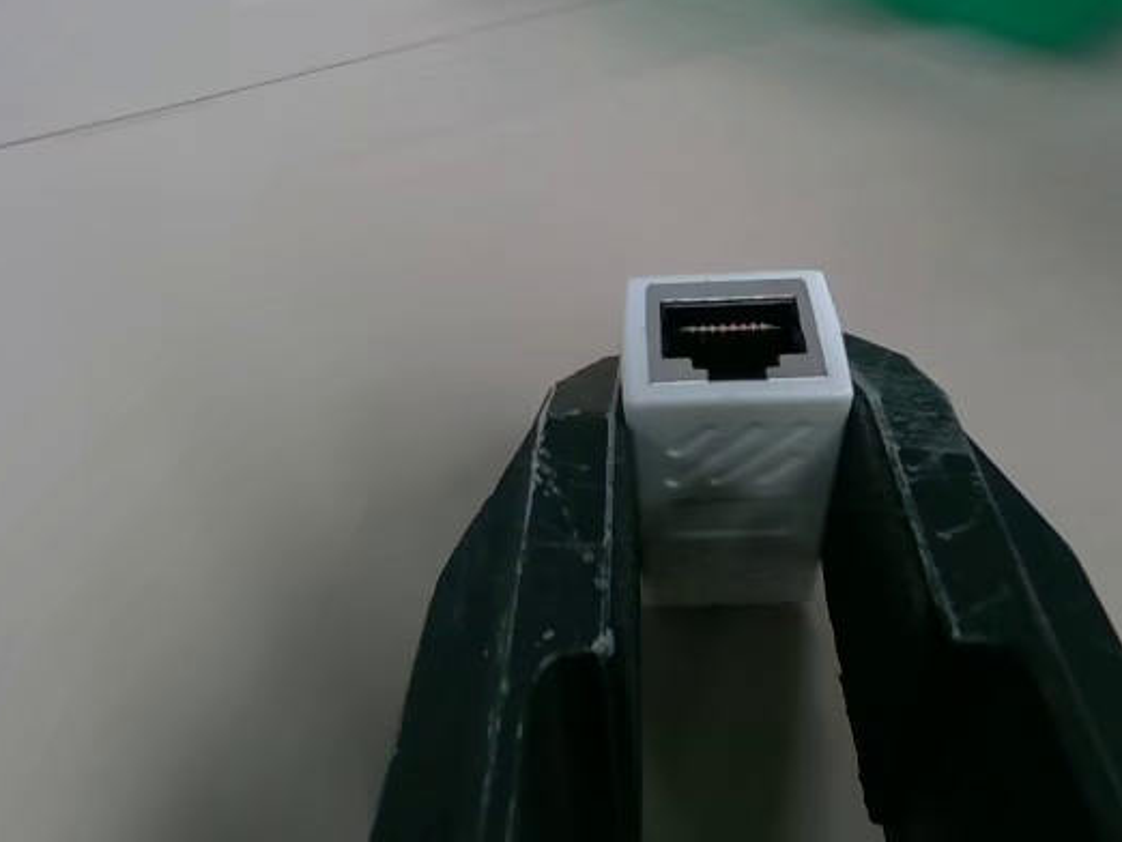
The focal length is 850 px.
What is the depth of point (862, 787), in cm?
7.0
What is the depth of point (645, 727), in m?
0.078
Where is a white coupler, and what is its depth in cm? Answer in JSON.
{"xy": [734, 434], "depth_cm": 7.6}
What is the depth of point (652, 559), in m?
0.085
